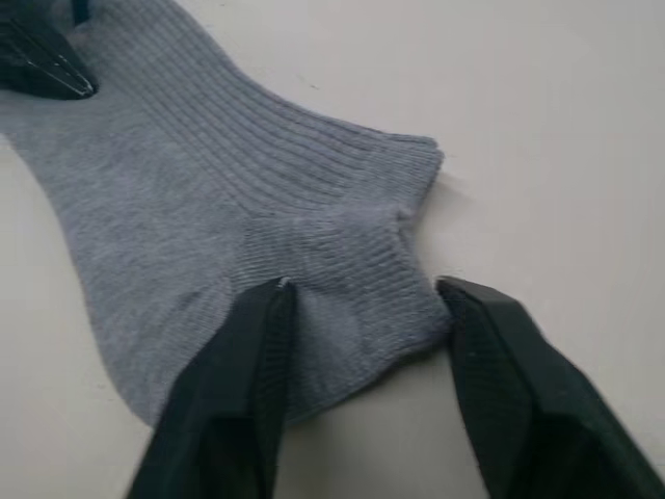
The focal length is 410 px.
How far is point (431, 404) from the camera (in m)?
0.093
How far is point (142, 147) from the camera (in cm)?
13.0
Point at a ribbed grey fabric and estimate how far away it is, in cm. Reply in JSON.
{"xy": [194, 187], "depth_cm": 11.8}
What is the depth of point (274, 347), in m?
0.072
